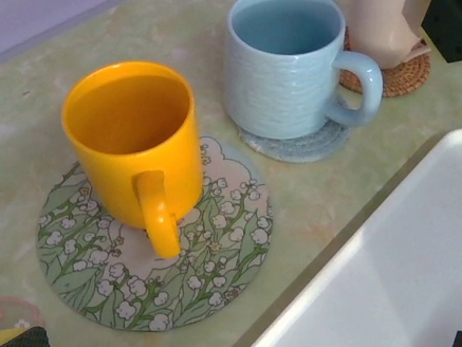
Q: Which direction should a lid resting on the yellow cup near (x=129, y=120) be shifted in the image to cover the white cup near (x=381, y=17) instead, left or right?
A: right
Q: With the gripper at the image centre, which of its sides is more likely to bump the woven brown coaster near (x=404, y=78), right or left?
A: right
Q: Using column numbers that increase to the right, is the column of the white cup near (x=381, y=17) the smaller number compared with the blue cup near (x=287, y=57)?
A: no
Q: Answer false or true: the blue cup near (x=287, y=57) is to the left of the yellow cup near (x=129, y=120).
A: false
